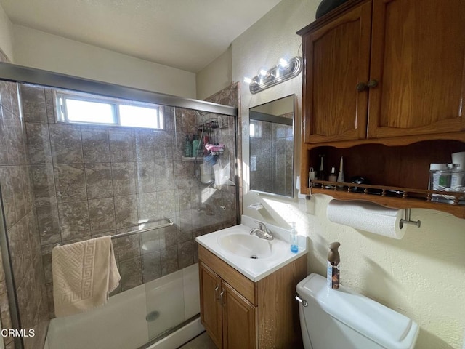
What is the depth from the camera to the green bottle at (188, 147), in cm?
220.7
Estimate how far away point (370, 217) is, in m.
0.856
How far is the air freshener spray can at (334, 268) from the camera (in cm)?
104.4
